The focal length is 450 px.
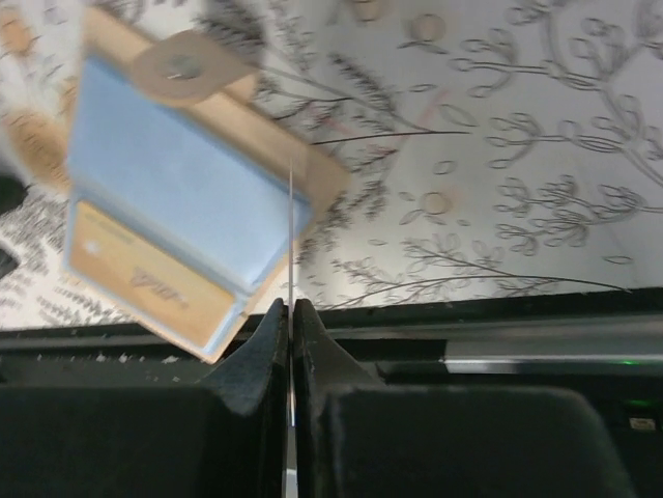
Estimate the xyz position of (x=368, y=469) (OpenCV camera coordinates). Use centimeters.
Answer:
(0.2, 1.5, 3.1)

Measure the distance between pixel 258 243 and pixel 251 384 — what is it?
10.7cm

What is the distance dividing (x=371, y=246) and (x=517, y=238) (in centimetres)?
5.1

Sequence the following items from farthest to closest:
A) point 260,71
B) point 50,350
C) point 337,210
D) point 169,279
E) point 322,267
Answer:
point 50,350 → point 169,279 → point 322,267 → point 337,210 → point 260,71

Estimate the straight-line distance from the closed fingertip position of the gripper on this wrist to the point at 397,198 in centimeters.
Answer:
5.2

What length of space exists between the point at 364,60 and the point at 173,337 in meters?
0.184

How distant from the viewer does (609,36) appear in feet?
0.365

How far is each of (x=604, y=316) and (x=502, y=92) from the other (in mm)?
90

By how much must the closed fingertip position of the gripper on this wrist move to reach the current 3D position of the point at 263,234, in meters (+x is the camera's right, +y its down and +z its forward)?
(-0.015, -0.026, 0.031)

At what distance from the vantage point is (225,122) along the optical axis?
0.513ft

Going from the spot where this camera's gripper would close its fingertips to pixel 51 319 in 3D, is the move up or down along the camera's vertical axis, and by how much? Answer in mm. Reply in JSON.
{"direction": "down", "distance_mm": 30}

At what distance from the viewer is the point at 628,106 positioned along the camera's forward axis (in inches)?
4.70

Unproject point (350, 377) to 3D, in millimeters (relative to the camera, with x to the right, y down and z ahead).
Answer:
(3, 24, 85)

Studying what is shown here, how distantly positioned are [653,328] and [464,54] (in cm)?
11.4

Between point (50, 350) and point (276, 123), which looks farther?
point (50, 350)

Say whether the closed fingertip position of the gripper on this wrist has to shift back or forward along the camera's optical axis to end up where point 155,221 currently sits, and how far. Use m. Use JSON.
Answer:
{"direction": "forward", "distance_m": 0.043}

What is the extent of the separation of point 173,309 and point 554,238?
0.176 meters

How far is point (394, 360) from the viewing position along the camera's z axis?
0.211 metres

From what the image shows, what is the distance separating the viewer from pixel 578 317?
167mm

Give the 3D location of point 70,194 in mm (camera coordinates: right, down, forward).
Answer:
(-127, -27, 208)

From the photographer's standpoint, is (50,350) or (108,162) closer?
(108,162)

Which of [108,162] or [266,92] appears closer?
[266,92]

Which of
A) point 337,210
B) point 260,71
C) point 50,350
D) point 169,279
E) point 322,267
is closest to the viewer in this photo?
point 260,71

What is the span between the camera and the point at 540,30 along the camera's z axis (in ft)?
0.374

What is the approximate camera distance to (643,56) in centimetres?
11.2

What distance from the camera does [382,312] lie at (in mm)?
196

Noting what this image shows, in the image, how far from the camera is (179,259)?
0.203 meters
